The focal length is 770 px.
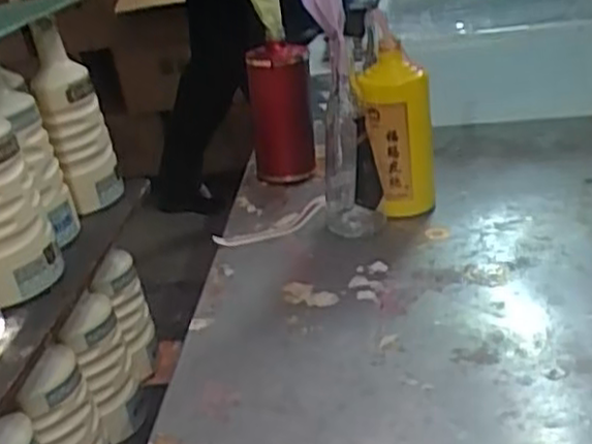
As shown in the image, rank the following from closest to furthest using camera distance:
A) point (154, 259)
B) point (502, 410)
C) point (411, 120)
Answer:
point (502, 410)
point (411, 120)
point (154, 259)

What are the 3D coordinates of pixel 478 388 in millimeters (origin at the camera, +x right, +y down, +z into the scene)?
(141, 129, 597)

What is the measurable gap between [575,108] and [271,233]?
526 millimetres

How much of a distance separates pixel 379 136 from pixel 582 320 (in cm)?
27.9

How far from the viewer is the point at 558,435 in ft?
1.769

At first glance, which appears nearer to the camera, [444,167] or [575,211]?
[575,211]

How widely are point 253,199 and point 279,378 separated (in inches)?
14.83

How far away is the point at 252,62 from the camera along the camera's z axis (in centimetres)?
89.6

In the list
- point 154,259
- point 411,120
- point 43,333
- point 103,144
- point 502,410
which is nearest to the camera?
point 502,410

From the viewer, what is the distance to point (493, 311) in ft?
2.260

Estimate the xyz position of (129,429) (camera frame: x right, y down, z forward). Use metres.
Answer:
(-0.206, 0.256, 0.944)

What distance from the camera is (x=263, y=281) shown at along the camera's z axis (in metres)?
0.777

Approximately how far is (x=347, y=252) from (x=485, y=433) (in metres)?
0.304

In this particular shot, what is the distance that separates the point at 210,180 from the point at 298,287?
1.400 m

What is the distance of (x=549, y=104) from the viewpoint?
1.116m

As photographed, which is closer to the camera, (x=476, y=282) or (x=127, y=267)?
(x=476, y=282)

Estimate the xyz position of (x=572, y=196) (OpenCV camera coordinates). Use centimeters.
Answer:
(31.9, -2.9, 88.7)

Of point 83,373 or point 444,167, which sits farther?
point 444,167

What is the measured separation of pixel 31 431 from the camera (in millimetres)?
748

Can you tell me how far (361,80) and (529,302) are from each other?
0.275 meters

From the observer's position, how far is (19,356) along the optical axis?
669 mm

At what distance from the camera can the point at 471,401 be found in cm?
58.4

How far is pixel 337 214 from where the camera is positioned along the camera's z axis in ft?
2.873
